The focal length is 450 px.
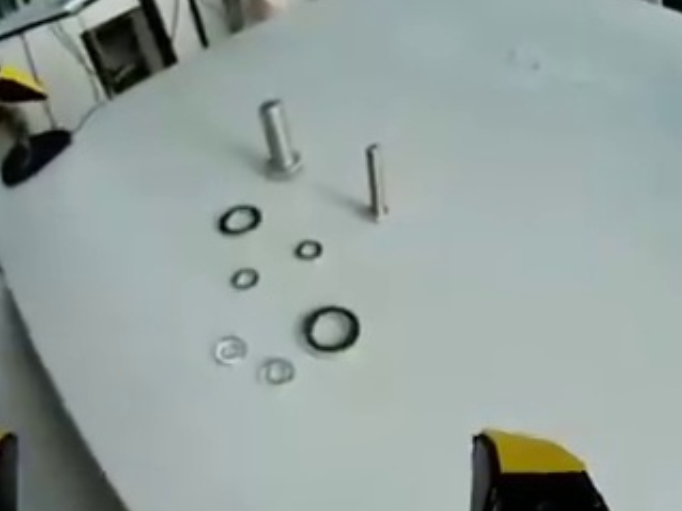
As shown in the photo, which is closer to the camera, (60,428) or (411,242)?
(60,428)

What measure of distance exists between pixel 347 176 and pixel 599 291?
0.218 m

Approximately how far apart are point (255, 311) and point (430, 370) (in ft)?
0.380

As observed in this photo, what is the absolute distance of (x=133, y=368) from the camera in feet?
0.844

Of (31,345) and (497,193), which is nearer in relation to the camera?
(31,345)

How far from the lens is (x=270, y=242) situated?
327 mm

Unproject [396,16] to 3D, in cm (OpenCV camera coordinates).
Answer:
(11.0, -38.1, 66.5)

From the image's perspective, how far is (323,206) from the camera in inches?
13.75

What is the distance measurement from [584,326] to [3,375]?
0.397 meters

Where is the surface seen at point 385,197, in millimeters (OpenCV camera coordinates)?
(35, -44, 348)

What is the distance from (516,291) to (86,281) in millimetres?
314

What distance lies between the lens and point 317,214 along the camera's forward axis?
0.344m

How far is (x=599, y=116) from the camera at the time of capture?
408mm

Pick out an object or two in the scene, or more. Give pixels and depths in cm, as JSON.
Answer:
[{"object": "small bolt", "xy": [373, 178], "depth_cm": 30.9}, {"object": "large bolt", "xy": [274, 133], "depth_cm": 35.0}]

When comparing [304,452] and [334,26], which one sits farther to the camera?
[334,26]

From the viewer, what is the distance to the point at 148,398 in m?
0.242

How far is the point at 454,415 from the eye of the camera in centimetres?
22.4

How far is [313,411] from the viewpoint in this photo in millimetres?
233
